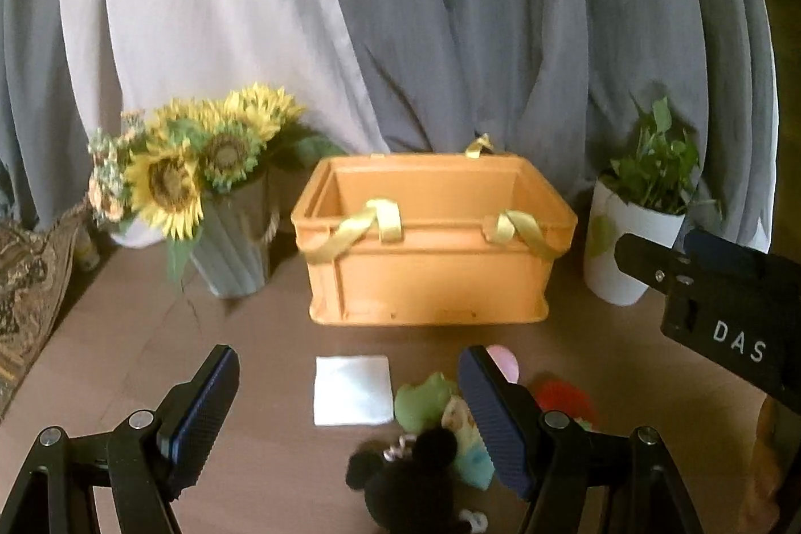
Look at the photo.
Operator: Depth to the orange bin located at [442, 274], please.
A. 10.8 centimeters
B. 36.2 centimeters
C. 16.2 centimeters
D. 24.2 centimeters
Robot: B
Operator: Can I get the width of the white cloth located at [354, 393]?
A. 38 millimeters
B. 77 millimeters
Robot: B
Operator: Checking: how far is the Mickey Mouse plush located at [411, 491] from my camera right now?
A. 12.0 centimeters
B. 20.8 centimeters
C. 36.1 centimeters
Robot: B
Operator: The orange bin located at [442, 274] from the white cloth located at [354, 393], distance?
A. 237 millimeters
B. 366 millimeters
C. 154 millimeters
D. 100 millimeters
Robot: C
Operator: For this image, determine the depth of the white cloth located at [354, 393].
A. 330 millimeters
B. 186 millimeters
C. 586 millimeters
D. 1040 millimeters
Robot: A
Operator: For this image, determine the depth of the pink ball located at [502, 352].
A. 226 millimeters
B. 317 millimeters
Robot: B
